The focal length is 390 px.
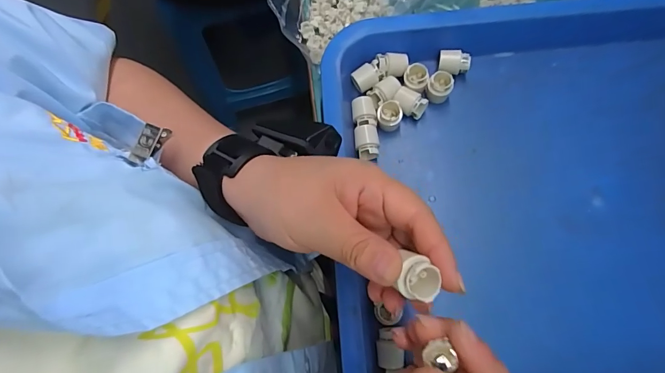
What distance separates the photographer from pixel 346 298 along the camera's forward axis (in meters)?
0.288

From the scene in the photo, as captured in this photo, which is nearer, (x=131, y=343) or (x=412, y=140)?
(x=131, y=343)

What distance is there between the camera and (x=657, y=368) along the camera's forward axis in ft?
0.973

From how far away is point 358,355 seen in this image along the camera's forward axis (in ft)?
0.909

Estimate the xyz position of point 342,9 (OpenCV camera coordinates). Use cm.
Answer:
(1.0, -17.2, 37.4)

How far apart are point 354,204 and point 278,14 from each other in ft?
0.818

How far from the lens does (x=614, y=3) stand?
326 mm

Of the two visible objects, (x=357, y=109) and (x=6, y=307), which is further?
(x=357, y=109)

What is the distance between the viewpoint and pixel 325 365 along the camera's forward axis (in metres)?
0.337

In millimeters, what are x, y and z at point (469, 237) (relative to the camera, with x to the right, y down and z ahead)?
(123, 45, 346)

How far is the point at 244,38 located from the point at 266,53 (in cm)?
6.2

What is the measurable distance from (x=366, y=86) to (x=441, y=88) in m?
0.065

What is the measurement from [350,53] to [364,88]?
33 millimetres

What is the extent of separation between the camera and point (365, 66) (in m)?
0.347

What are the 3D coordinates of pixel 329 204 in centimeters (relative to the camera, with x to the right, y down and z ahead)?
(-0.1, 1.0, 20.6)

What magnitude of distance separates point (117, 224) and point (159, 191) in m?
0.033

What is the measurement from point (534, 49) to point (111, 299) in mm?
382

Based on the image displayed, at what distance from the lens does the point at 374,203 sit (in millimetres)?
206

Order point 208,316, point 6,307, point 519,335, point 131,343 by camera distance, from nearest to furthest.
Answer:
point 6,307, point 131,343, point 208,316, point 519,335

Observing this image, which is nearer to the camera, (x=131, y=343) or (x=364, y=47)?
(x=131, y=343)

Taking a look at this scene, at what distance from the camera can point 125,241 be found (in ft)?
0.605

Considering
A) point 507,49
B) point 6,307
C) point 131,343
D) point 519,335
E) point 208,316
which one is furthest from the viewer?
point 507,49

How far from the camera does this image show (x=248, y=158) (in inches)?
9.40
